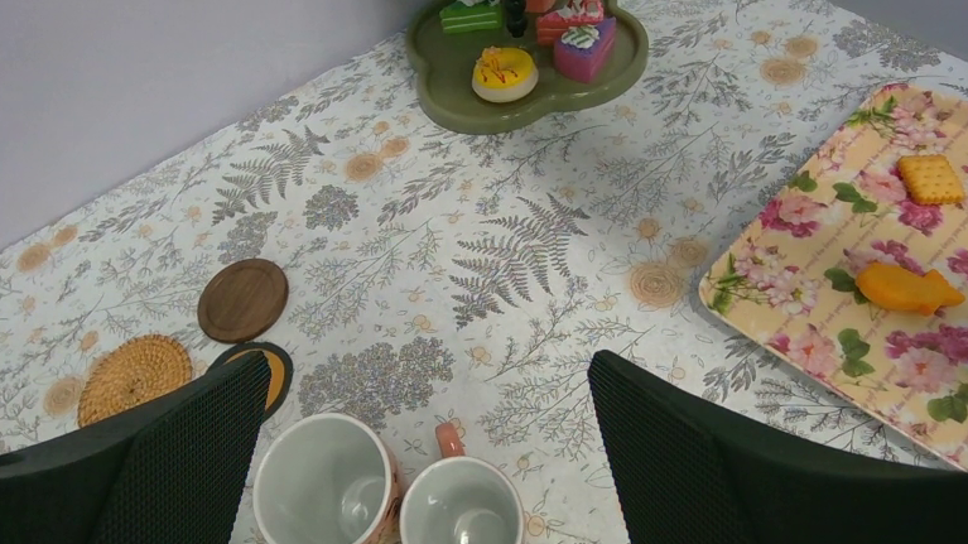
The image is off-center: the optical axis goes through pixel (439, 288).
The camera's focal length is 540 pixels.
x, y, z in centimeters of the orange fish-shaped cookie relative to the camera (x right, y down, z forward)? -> [32.1, 0.2, 37.1]
